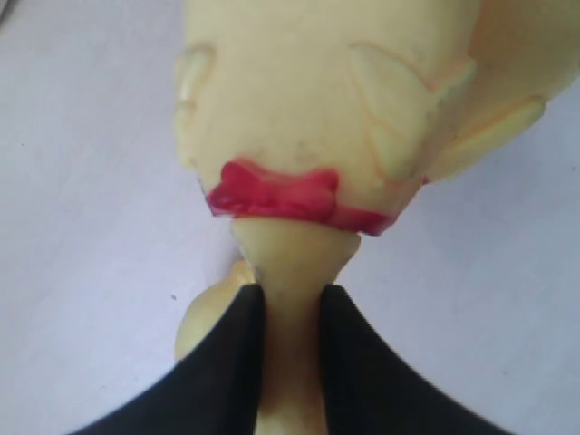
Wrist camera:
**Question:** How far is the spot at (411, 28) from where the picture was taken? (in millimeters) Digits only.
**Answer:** 101

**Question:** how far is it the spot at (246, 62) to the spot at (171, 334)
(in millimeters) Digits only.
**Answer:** 199

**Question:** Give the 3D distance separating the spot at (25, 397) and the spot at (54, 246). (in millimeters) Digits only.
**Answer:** 98

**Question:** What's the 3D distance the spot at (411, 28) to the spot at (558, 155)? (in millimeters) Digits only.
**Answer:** 173

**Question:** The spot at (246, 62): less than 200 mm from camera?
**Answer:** Yep.

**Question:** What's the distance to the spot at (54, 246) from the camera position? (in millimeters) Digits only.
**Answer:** 262

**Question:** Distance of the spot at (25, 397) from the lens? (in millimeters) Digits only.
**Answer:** 275

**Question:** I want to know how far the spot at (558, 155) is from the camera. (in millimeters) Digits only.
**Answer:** 232

